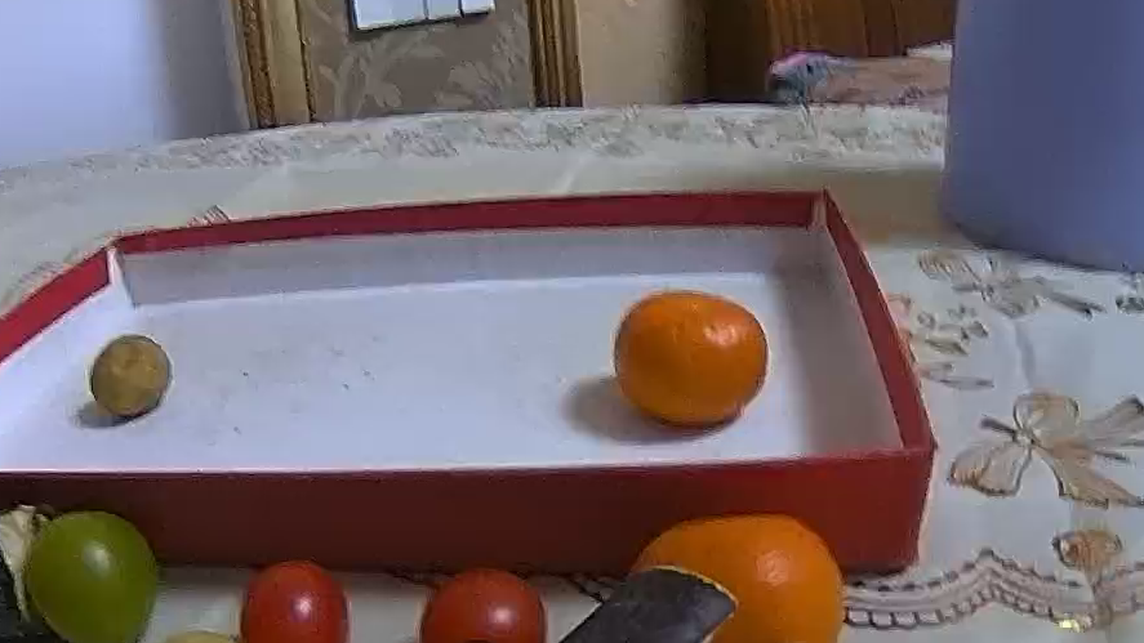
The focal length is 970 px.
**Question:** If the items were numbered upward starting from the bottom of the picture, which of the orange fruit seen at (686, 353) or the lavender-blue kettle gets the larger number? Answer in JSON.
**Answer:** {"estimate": "the lavender-blue kettle"}

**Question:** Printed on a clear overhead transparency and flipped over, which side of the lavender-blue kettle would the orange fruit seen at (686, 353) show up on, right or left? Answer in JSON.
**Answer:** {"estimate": "right"}

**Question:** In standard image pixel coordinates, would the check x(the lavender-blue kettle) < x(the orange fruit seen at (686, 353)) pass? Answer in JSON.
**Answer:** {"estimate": "no"}

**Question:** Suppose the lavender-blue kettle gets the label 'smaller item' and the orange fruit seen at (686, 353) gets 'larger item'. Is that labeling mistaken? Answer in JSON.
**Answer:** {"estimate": "yes"}

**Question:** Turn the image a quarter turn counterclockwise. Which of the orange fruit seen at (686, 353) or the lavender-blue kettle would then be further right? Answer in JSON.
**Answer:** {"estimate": "the orange fruit"}

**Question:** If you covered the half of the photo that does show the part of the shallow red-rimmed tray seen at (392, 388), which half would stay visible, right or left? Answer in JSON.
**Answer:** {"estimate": "right"}

